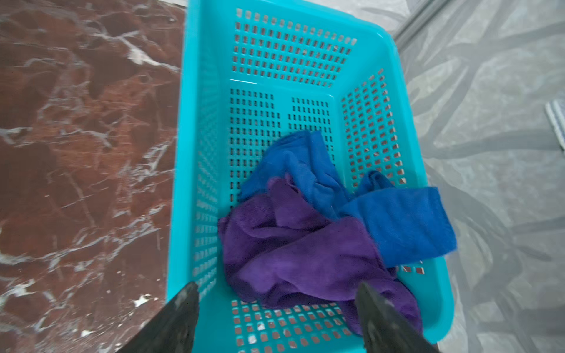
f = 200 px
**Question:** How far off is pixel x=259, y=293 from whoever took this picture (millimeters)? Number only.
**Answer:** 202

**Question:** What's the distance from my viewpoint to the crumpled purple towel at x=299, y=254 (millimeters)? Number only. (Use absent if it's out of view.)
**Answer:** 191

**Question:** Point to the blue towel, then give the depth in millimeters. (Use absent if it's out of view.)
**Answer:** x=397, y=226, 211mm

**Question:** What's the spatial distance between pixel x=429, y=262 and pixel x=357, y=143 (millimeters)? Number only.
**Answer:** 167

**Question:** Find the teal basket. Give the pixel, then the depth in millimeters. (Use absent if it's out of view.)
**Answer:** x=196, y=153, 166mm

